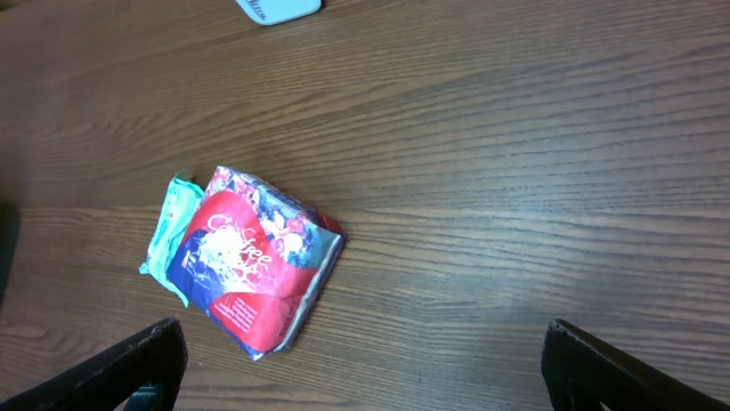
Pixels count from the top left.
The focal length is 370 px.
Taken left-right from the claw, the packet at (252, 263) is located 8.9 centimetres left.
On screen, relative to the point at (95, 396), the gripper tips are higher.
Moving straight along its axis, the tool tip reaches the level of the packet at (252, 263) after 17.9 centimetres.
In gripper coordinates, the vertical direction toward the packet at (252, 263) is down.
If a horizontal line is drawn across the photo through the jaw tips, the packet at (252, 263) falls above it.
